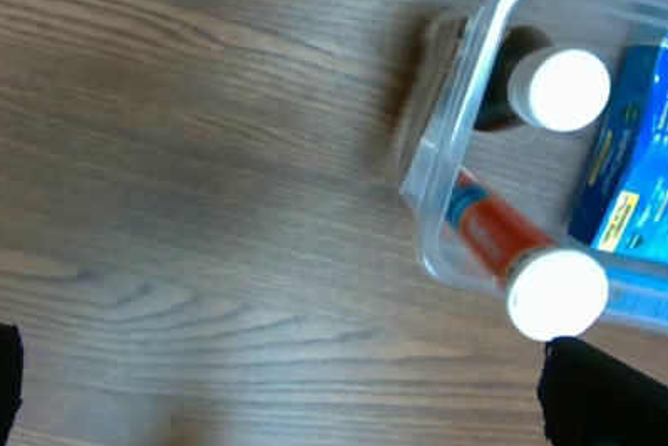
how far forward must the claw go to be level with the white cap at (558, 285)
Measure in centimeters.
8

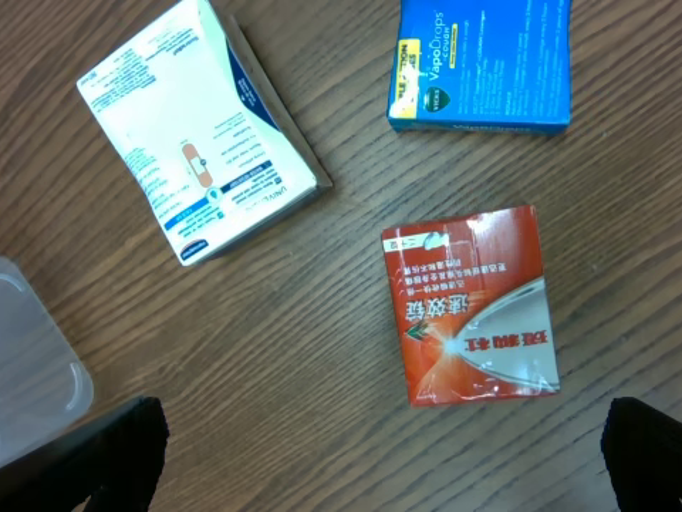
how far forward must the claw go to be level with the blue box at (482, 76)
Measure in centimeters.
15

